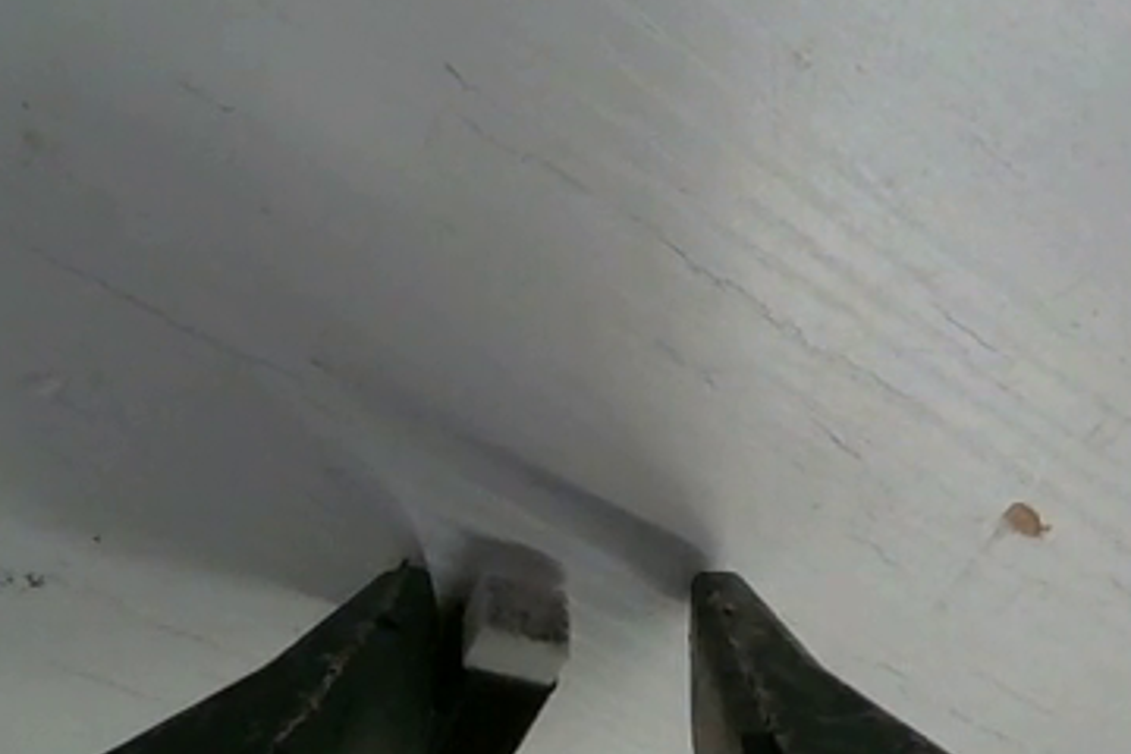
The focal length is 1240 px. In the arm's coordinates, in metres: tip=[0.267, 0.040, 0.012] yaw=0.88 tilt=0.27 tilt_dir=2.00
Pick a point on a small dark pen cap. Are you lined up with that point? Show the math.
Small dark pen cap: pixel (513, 626)
Where the gripper would land: (557, 596)
Error right in the picture ≈ -0.005 m
Error up in the picture ≈ 0.002 m
Picture right, in the arm's axes = (cos(yaw), sin(yaw)) = (cos(0.88), sin(0.88)) = (0.637, 0.771)
Picture up, in the arm's axes = (-sin(yaw), cos(yaw)) = (-0.771, 0.637)
Move = error right × picture right + error up × picture up = -0.005 × (0.637, 0.771) + 0.002 × (-0.771, 0.637) = (-0.005, -0.003) m
Goal = tip + move = (0.267, 0.040) + (-0.005, -0.003) = (0.262, 0.037) m
Distance to move = √((-0.005)² + (-0.003)²) = 0.006 m
Lined up (within 0.02 m)? 0.006 < 0.02, so yes
